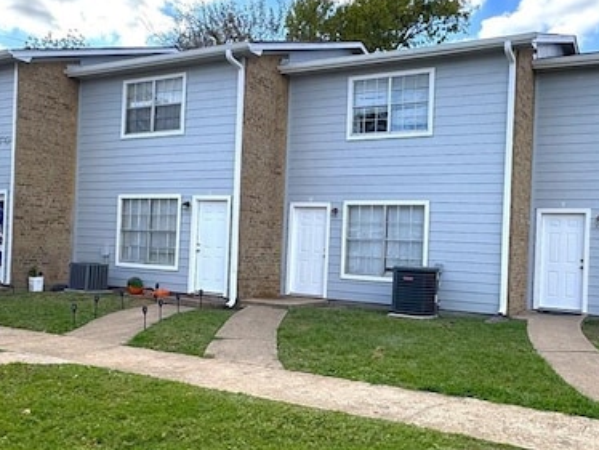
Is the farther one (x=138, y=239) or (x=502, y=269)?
(x=138, y=239)

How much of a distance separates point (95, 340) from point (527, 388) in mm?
6223

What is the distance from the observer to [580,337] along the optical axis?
9.84 m

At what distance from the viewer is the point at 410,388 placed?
674 centimetres

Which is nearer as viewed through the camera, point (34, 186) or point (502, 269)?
point (502, 269)

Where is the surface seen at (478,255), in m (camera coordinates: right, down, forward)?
(3.51, 0.60, 12.31)

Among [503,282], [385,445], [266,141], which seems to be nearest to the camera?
[385,445]

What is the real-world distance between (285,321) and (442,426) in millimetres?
6228

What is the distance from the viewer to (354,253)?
13917 millimetres

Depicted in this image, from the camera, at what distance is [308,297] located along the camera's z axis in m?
14.3

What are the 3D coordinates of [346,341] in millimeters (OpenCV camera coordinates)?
(703, 1725, 9334)

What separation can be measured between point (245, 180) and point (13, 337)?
5.59 metres

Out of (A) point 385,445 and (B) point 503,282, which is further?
(B) point 503,282

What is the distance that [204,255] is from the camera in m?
14.3

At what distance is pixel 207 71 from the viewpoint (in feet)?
47.7

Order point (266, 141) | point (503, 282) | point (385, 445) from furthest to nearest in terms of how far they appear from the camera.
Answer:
1. point (266, 141)
2. point (503, 282)
3. point (385, 445)

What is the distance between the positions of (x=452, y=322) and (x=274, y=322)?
3.21m

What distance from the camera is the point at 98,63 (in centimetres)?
1666

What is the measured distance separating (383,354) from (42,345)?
4767 millimetres

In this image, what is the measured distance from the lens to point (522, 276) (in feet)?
41.5

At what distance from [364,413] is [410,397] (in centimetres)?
84

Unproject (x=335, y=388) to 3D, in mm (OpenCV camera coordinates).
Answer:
(386, 1730, 6698)

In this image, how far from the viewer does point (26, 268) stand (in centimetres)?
1541
